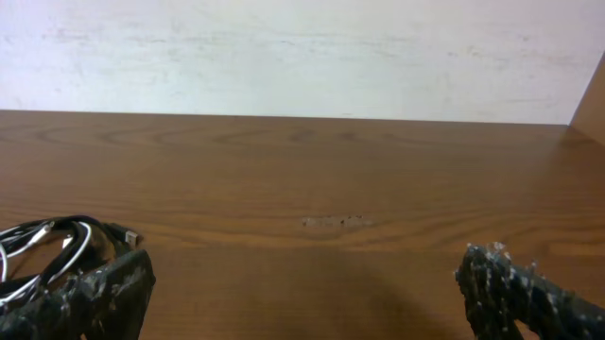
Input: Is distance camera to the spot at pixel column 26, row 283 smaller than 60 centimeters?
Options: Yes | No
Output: Yes
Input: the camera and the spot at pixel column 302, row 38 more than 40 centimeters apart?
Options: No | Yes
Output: Yes
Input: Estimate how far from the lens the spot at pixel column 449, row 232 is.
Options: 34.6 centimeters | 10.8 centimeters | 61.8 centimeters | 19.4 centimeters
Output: 34.6 centimeters
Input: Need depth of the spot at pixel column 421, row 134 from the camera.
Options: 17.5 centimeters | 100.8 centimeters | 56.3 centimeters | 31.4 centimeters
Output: 56.3 centimeters
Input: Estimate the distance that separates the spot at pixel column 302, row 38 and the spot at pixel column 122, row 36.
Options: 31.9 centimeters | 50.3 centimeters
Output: 31.9 centimeters
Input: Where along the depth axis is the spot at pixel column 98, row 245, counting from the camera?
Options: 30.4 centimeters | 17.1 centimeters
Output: 30.4 centimeters
